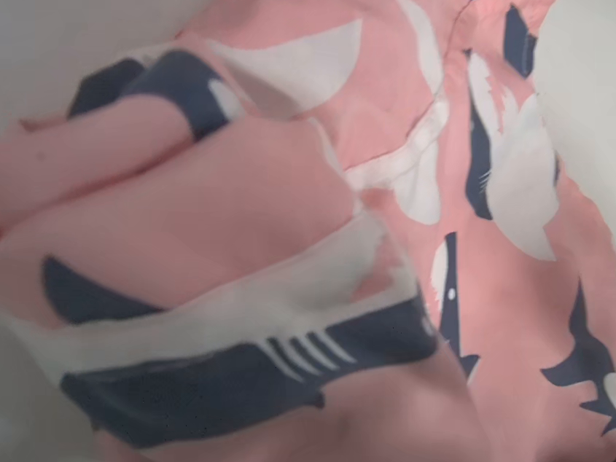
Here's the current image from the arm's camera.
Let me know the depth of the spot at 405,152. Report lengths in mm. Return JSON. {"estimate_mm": 146}
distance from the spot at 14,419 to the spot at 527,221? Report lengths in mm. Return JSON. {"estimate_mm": 185}
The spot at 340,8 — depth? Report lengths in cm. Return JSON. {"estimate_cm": 11.4}
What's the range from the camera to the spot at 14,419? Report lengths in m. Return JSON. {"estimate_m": 0.105}
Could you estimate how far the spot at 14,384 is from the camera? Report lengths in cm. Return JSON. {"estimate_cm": 10.4}
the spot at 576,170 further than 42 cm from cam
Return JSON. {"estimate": false}
